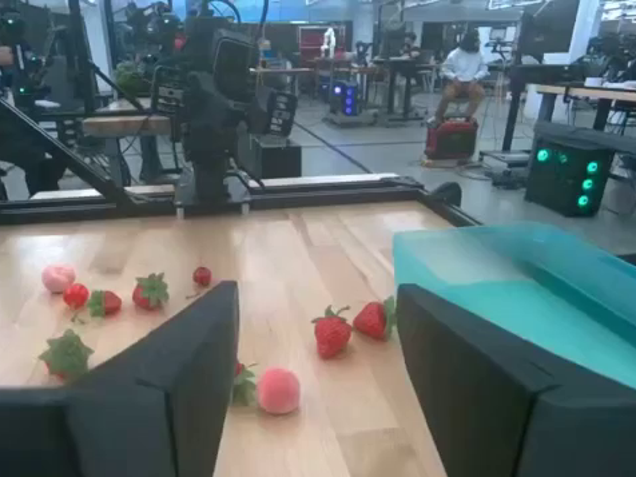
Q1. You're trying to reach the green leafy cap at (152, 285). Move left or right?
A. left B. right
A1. A

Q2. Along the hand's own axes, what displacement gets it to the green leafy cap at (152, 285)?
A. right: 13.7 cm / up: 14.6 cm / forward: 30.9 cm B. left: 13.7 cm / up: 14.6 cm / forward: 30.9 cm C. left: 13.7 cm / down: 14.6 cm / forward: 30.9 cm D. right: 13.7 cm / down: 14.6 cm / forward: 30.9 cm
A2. C

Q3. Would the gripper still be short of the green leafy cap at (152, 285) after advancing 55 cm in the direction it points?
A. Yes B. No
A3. B

